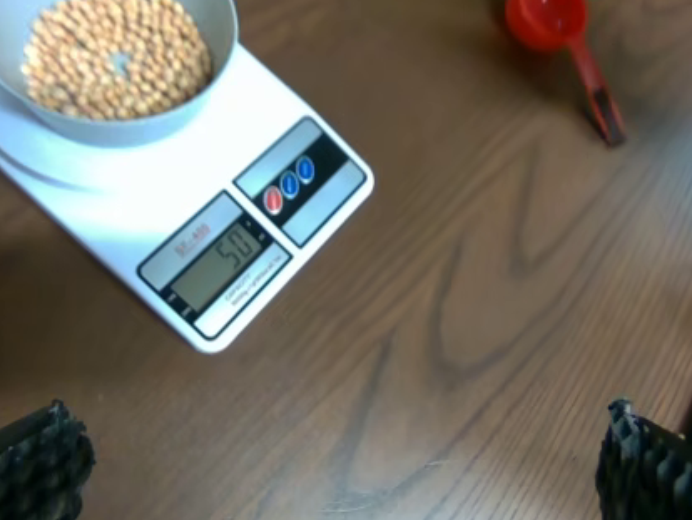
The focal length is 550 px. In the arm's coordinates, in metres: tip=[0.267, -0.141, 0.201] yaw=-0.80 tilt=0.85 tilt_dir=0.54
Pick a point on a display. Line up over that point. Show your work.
Display: pixel (228, 258)
Where the gripper would land: (243, 455)
Error right in the picture ≈ -0.017 m
Error up in the picture ≈ 0.102 m
Picture right, in the arm's axes = (cos(yaw), sin(yaw)) = (cos(-0.80), sin(-0.80)) = (0.697, -0.717)
Picture up, in the arm's axes = (-sin(yaw), cos(yaw)) = (0.717, 0.697)
Move = error right × picture right + error up × picture up = -0.017 × (0.697, -0.717) + 0.102 × (0.717, 0.697) = (0.061, 0.083) m
New position = tip + move = (0.267, -0.141) + (0.061, 0.083) = (0.328, -0.058) m
Length of the move = √(0.061² + 0.083²) = 0.103 m
Lined up to begin with (within 0.02 m)? 0.103 ≥ 0.02, so no
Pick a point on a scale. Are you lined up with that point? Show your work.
Scale: pixel (204, 209)
Where the gripper would land: (243, 455)
Error right in the picture ≈ -0.033 m
Error up in the picture ≈ 0.127 m
Picture right, in the arm's axes = (cos(yaw), sin(yaw)) = (cos(-0.80), sin(-0.80)) = (0.697, -0.717)
Picture up, in the arm's axes = (-sin(yaw), cos(yaw)) = (0.717, 0.697)
Move = error right × picture right + error up × picture up = -0.033 × (0.697, -0.717) + 0.127 × (0.717, 0.697) = (0.068, 0.112) m
New position = tip + move = (0.267, -0.141) + (0.068, 0.112) = (0.335, -0.029) m
Length of the move = √(0.068² + 0.112²) = 0.131 m
Lined up (within 0.02 m)? 0.131 ≥ 0.02, so no
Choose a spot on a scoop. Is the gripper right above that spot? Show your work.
Scoop: pixel (547, 0)
Where the gripper would land: (243, 455)
Error right in the picture ≈ 0.211 m
Error up in the picture ≈ 0.342 m
Picture right, in the arm's axes = (cos(yaw), sin(yaw)) = (cos(-0.80), sin(-0.80)) = (0.697, -0.717)
Picture up, in the arm's axes = (-sin(yaw), cos(yaw)) = (0.717, 0.697)
Move = error right × picture right + error up × picture up = 0.211 × (0.697, -0.717) + 0.342 × (0.717, 0.697) = (0.392, 0.087) m
New position = tip + move = (0.267, -0.141) + (0.392, 0.087) = (0.659, -0.054) m
Length of the move = √(0.392² + 0.087²) = 0.402 m
Lined up (within 0.02 m)? 0.402 ≥ 0.02, so no
